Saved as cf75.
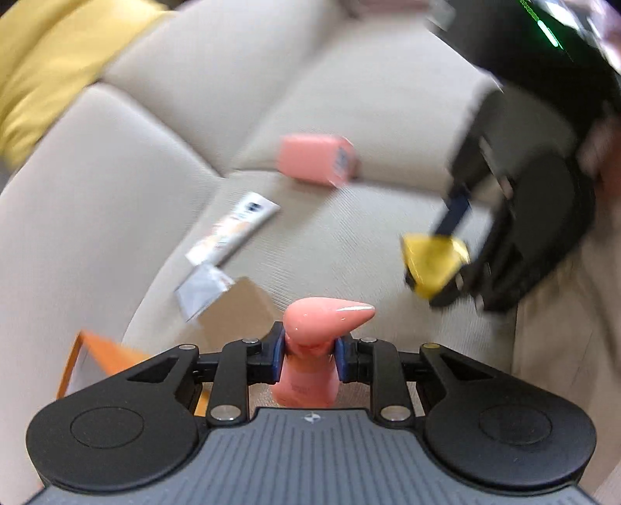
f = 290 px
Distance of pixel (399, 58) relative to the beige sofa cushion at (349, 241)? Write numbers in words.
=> thirty-seven centimetres
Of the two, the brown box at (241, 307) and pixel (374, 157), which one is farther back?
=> pixel (374, 157)
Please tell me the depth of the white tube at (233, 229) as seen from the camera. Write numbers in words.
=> thirty-six centimetres
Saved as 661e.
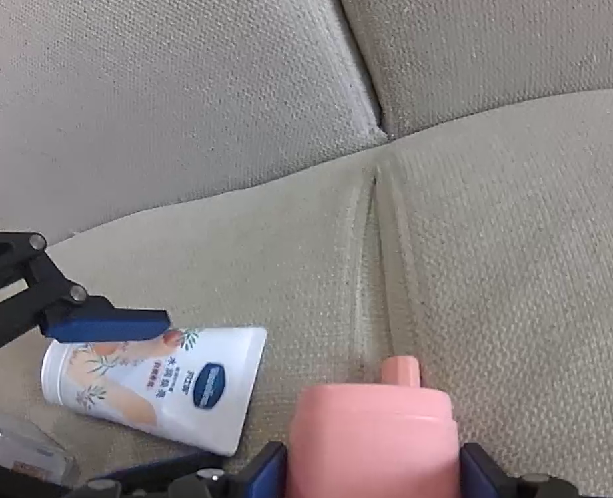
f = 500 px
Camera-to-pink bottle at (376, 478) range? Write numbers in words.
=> eleven centimetres
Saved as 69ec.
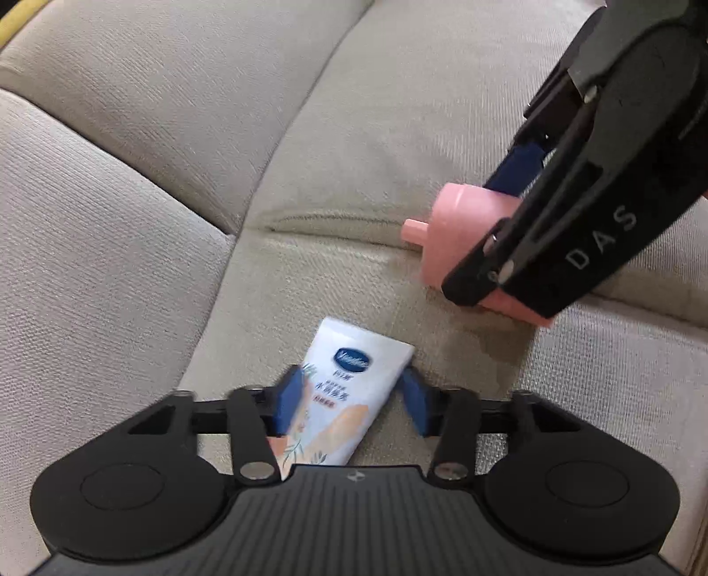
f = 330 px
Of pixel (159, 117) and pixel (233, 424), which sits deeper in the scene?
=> pixel (159, 117)
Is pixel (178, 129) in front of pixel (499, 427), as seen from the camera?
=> no
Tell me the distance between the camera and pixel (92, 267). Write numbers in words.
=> nineteen centimetres
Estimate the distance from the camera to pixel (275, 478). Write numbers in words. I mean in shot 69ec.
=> six centimetres
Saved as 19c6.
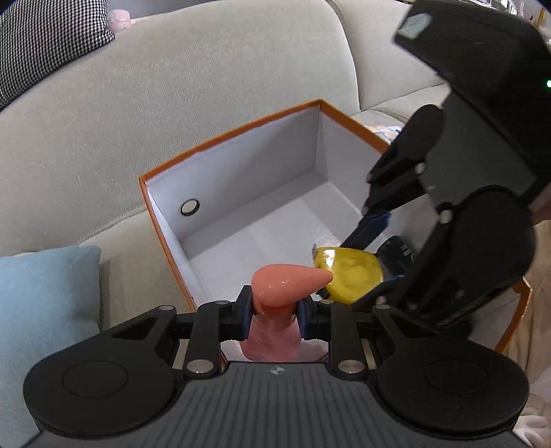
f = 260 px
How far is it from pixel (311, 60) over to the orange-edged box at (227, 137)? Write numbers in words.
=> thirty-two centimetres
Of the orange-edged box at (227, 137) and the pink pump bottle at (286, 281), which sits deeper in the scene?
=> the orange-edged box
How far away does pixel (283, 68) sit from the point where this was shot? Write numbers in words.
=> forty centimetres
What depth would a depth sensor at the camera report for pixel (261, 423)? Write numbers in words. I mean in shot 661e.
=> nineteen centimetres
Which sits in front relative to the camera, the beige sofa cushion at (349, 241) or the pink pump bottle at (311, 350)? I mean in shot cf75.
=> the pink pump bottle
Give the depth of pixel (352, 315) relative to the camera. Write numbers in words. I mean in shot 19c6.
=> nine centimetres
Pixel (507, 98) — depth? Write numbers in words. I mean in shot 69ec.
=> eighteen centimetres
